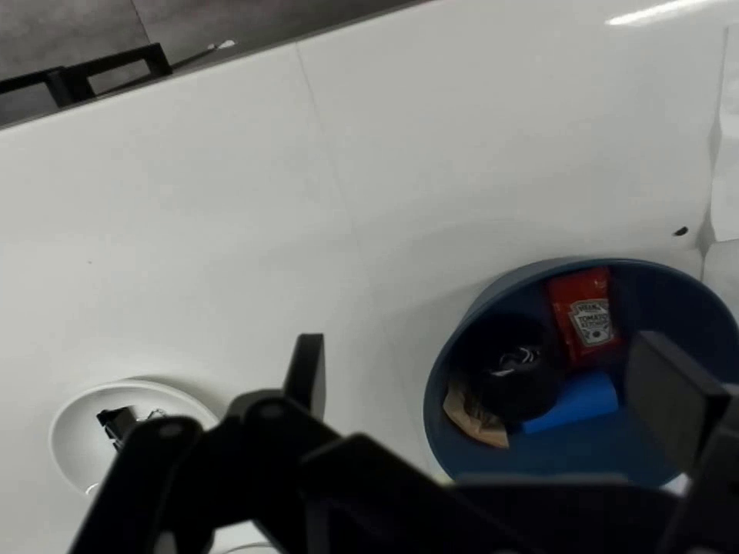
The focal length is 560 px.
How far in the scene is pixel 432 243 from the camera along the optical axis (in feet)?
1.106

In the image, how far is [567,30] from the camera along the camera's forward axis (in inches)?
11.22

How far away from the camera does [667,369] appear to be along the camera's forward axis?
0.138m

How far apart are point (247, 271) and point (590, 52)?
225mm

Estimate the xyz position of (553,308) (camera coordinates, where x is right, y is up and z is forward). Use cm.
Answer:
(11.3, -2.0, 34.6)

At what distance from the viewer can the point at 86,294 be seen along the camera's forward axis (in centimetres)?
34.9

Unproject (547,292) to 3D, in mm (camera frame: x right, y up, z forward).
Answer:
(107, -9, 339)

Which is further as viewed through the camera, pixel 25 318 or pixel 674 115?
pixel 25 318

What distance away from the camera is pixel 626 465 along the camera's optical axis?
0.350 meters

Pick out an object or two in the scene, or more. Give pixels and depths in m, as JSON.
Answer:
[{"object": "side plate", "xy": [78, 442], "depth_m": 0.395}, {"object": "blue bowl", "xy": [685, 299], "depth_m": 0.303}]

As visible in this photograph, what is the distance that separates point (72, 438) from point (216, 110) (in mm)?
254

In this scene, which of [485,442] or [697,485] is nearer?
[697,485]

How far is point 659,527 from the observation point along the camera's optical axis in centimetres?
8.5

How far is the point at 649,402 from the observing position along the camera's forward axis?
0.147 meters

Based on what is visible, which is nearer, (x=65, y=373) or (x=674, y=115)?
(x=674, y=115)

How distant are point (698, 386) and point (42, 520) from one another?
1.592ft

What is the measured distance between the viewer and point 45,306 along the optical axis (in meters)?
0.352

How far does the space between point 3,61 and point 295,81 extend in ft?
3.776
